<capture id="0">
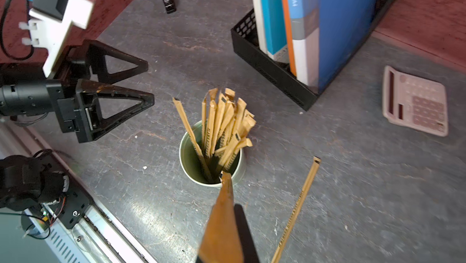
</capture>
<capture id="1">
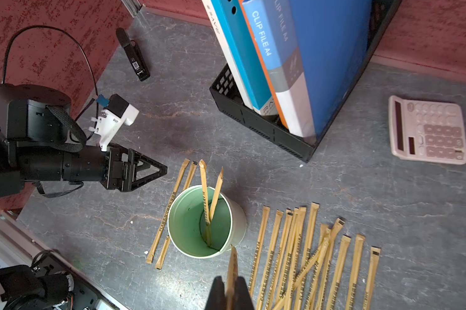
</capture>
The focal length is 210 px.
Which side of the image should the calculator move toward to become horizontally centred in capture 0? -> Left
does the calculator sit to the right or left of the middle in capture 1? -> Right
